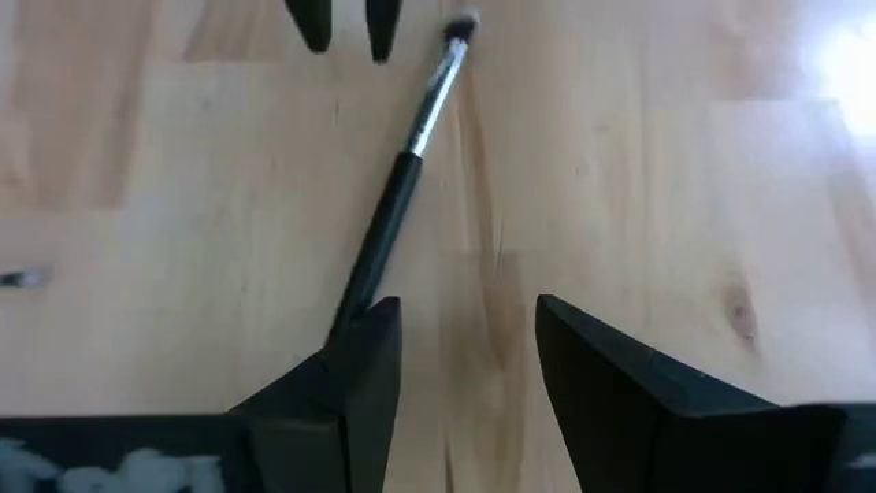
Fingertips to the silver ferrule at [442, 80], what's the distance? Around 76 millimetres to the silver ferrule at [442, 80].
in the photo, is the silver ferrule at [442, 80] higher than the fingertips Yes.
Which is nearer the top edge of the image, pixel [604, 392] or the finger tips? The finger tips are closer to the top edge than pixel [604, 392].
